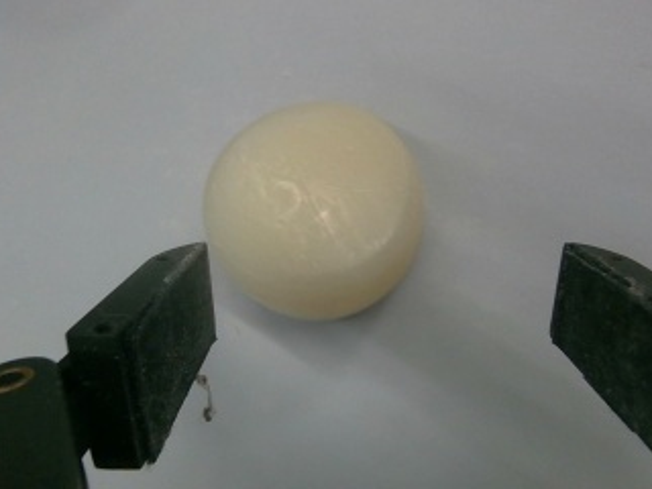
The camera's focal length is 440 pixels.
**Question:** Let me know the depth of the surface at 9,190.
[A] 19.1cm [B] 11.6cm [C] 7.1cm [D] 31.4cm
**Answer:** [A]

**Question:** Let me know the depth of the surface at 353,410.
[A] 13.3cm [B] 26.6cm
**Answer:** [A]

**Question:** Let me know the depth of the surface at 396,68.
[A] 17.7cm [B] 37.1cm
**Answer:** [A]

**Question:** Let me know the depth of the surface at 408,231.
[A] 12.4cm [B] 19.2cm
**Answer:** [A]

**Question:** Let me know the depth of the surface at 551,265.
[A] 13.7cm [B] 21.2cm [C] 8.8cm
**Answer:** [A]

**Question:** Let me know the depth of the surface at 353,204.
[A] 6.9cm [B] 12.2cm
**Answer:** [B]

